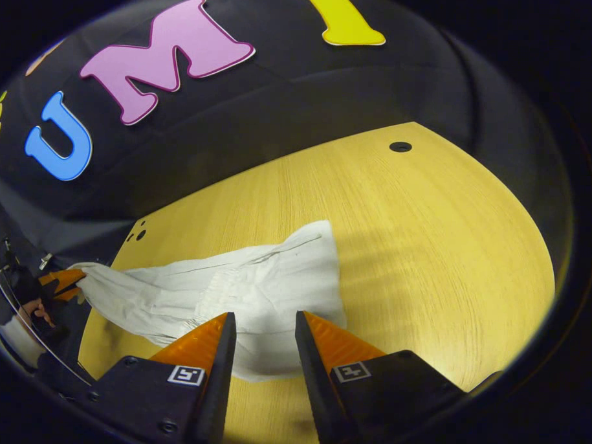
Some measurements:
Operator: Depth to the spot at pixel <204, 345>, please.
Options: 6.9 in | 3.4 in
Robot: 3.4 in
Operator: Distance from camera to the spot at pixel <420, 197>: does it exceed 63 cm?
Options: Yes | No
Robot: No
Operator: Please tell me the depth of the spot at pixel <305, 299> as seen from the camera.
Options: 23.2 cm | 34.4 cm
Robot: 23.2 cm
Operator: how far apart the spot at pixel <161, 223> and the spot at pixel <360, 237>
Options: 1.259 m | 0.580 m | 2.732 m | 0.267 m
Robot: 0.580 m
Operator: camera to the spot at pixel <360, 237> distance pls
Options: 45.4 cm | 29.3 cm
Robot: 29.3 cm
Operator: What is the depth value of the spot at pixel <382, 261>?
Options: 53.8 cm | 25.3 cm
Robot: 25.3 cm
